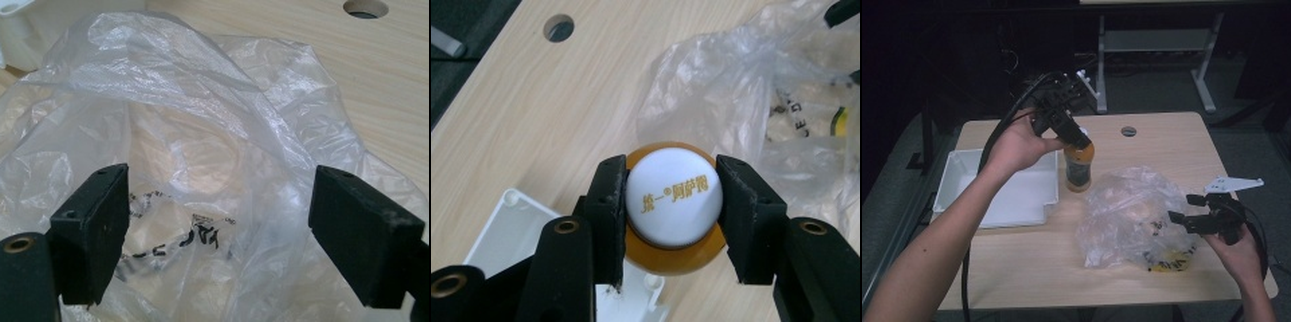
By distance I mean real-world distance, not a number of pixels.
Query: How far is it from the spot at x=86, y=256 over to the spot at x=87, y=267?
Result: 0.1 inches
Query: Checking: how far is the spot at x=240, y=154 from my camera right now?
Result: 8.7 inches
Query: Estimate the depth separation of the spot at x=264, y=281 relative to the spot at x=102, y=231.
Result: 3.5 inches
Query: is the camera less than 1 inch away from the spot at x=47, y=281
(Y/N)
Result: N
